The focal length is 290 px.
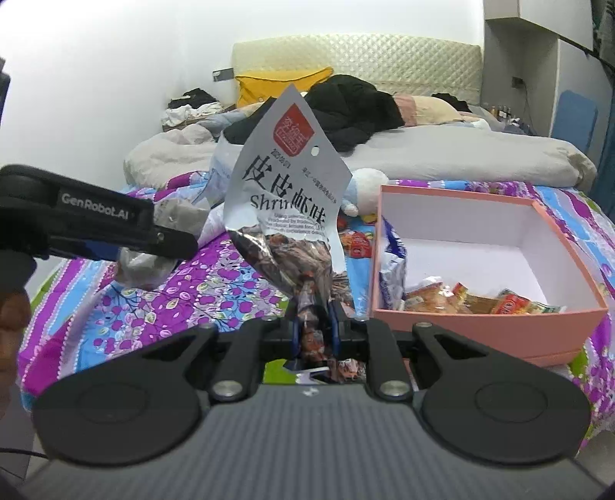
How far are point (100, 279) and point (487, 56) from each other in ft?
8.091

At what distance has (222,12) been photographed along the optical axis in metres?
1.554

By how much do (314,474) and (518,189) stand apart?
2.955 feet

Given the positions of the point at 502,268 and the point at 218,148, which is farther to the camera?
the point at 218,148

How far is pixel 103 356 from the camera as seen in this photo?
337 mm

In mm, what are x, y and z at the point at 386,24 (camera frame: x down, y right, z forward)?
(-1490, 521, 1536)

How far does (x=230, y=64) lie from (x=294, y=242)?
221.1 cm

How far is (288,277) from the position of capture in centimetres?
12.6

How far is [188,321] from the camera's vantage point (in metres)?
0.406

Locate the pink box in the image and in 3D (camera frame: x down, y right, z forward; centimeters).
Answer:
(488,321), at (8.7, 18.4, 24.7)

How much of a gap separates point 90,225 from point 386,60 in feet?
6.710

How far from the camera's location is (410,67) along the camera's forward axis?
5.339 ft

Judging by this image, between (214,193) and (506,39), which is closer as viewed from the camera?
(214,193)

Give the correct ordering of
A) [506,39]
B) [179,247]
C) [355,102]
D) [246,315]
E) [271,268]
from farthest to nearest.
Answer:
[506,39]
[355,102]
[246,315]
[179,247]
[271,268]

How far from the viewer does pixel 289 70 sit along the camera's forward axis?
172.0cm

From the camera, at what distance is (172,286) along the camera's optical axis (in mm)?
466

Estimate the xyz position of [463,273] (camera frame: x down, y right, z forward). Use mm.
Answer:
(64, 273, 461)

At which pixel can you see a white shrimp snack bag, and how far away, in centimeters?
(286,208), 14.5 centimeters

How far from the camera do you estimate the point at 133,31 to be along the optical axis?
1.120 meters
